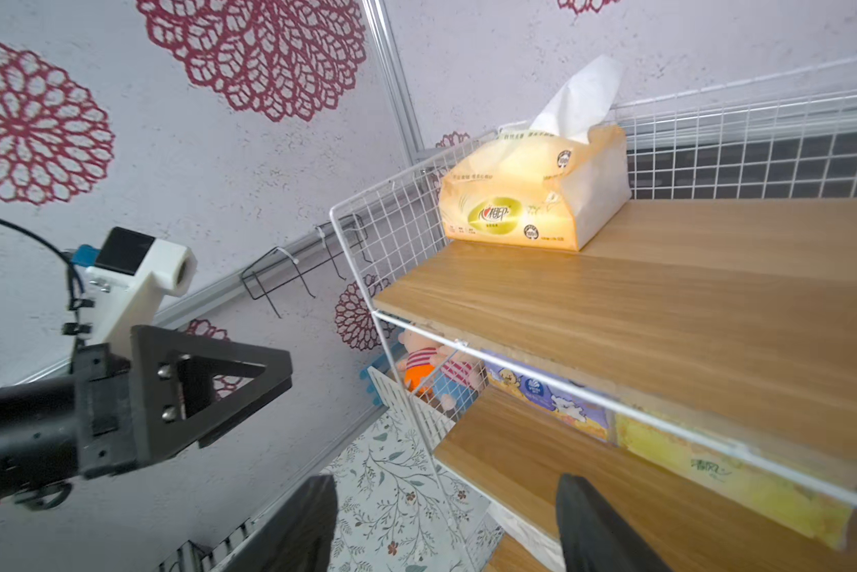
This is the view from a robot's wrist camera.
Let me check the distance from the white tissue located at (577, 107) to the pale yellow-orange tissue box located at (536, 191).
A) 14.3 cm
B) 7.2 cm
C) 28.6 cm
B)
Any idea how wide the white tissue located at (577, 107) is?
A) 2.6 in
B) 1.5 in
B)
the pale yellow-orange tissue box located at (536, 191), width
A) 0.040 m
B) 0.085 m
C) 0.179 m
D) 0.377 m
B)
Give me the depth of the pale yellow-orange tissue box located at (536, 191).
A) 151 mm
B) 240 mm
B)
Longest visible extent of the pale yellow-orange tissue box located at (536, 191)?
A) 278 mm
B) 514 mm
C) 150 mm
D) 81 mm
C)
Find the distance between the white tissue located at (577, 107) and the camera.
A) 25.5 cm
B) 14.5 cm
A)
